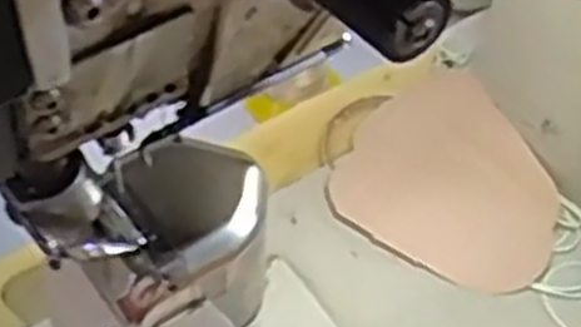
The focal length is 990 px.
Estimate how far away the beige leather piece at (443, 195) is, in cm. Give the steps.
Edges: (355, 131), (548, 264)
Real size ≈ 13.2 cm
Size in pixels = √((548 − 355)² + (264 − 131)²) = 234 px
Distance = focal length × real size ÷ size in pixels = 990 × 13.2 ÷ 234 = 55.8 cm
